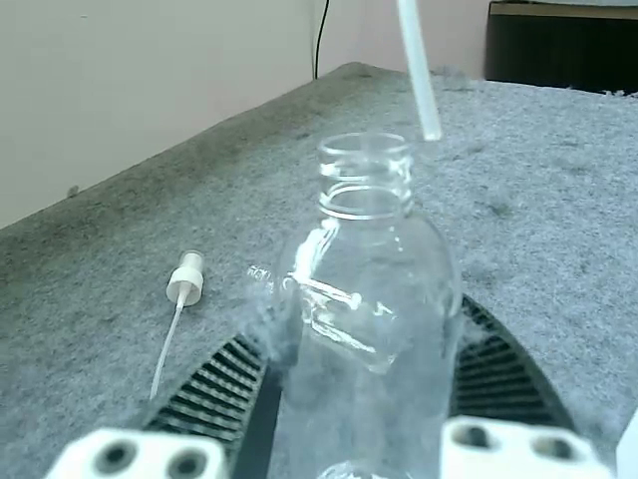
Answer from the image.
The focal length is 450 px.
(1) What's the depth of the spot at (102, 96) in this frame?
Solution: About 18.1 in
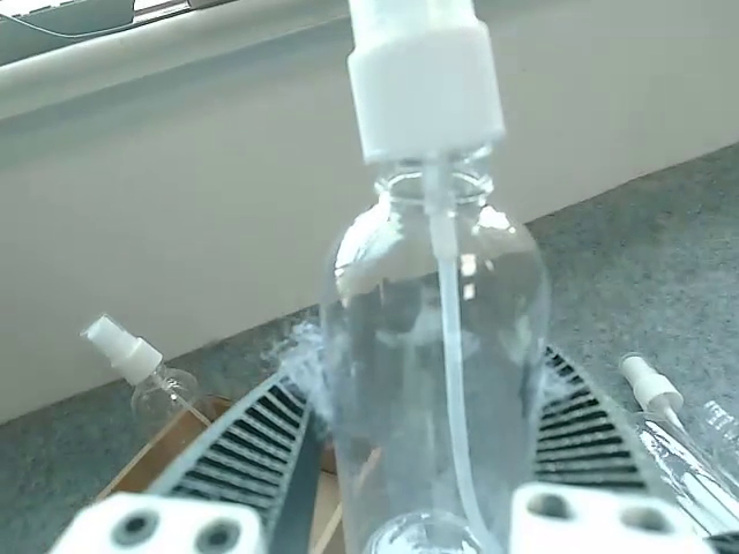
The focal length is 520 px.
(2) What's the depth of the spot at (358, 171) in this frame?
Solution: About 18.1 in
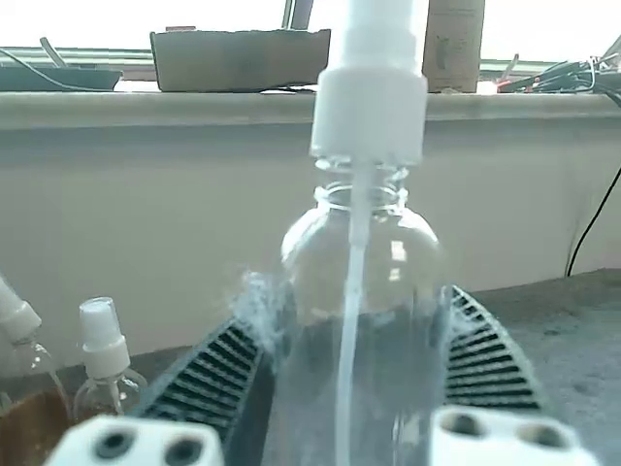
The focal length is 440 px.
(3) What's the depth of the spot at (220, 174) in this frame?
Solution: About 17.9 in
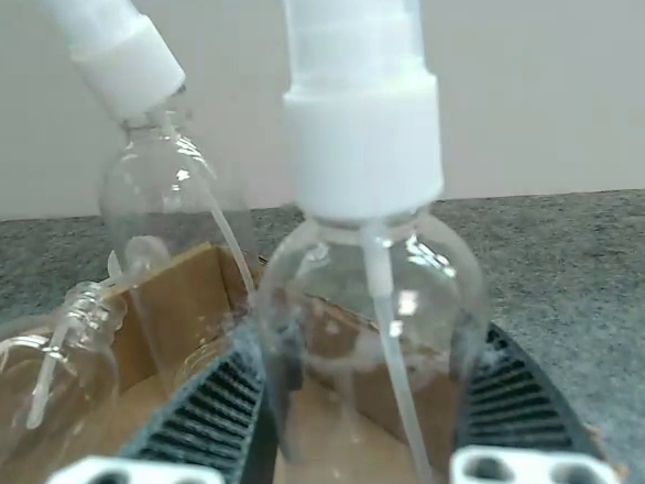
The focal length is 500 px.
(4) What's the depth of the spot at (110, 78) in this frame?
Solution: About 4.5 in
